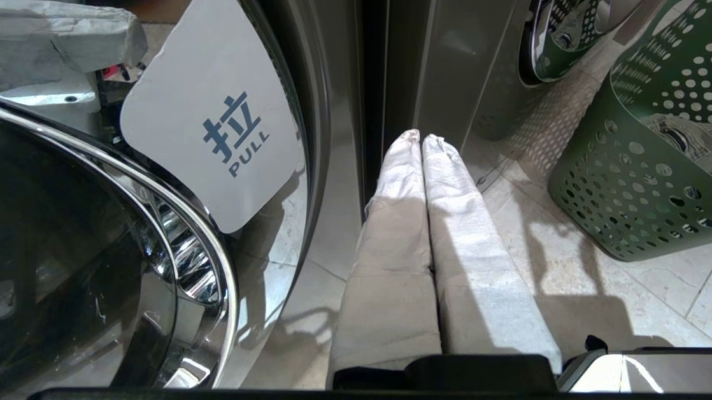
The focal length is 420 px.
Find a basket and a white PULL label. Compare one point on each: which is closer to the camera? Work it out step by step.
Basket: at (703, 72), depth ~ 73.3 cm
White PULL label: at (207, 121), depth ~ 13.9 cm
Compare the depths: 13.9 < 73.3
Closer to the camera: white PULL label
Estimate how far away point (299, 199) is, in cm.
22.7
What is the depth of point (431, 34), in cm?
26.4
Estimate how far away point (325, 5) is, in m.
0.165
